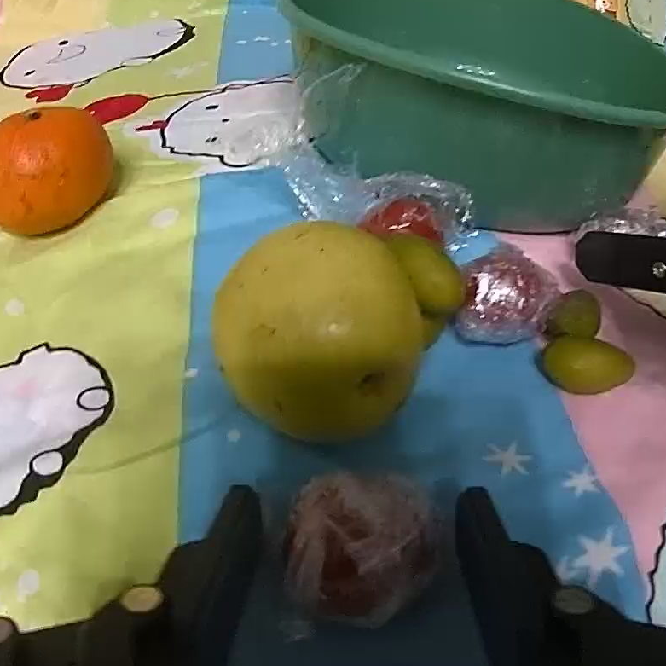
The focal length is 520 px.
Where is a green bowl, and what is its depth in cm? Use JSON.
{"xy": [495, 85], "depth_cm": 14.1}
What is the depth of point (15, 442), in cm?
13.1
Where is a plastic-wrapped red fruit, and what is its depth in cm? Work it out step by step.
Location: (396, 217)
Endpoints: (369, 212), (438, 222)
Size in pixels = √((438 − 369)² + (222 − 212)²) = 70 px
Physical size ≈ 2.3 cm
Distance from the camera = focal length × physical size / size in pixels = 520 × 2.3 / 70 = 17.1 cm
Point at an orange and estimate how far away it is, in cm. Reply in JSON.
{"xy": [45, 163], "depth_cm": 16.3}
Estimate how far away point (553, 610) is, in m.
0.073
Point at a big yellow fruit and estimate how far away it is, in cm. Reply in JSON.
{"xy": [315, 313], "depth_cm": 11.5}
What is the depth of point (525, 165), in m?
0.171
